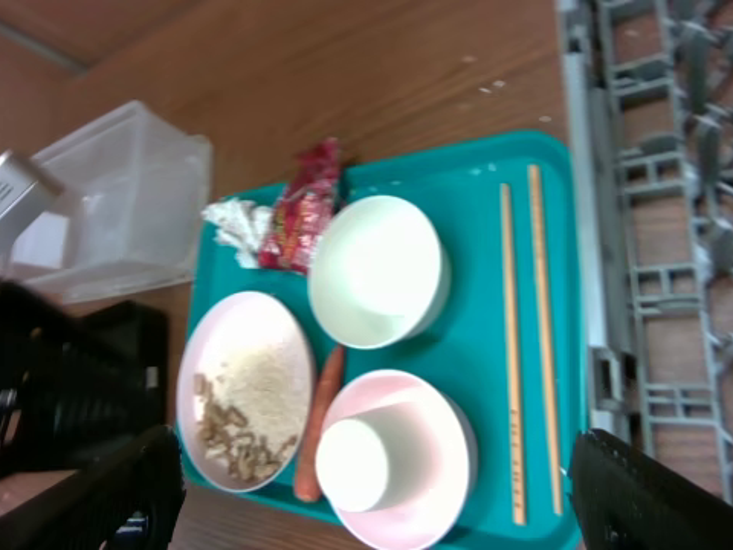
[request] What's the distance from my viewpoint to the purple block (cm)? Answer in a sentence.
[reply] The camera can't see the purple block from here.
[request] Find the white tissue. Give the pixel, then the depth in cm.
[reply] (242, 226), 49.5 centimetres
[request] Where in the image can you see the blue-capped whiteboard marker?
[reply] I can't answer that: there isn't a blue-capped whiteboard marker in the photo.
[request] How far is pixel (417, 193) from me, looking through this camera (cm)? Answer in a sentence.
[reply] The depth is 42.8 centimetres.
